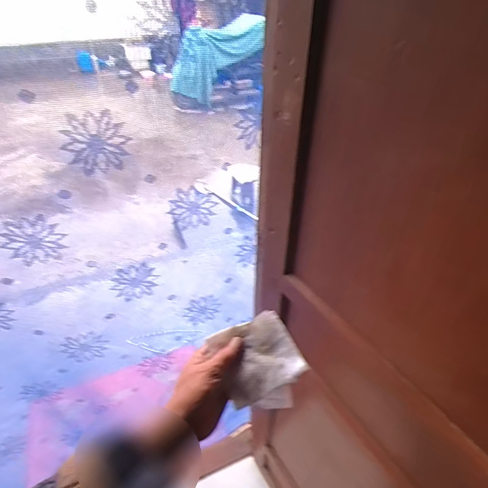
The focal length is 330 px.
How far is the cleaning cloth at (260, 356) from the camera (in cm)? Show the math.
Edge pixels: (243, 322), (283, 409)
True size ≈ 10.5 cm
Size in the image = √((283 − 243)² + (409 − 322)²) = 96 px
Depth = focal length × true size ÷ size in the image = 330 × 10.5 ÷ 96 = 36.1 cm
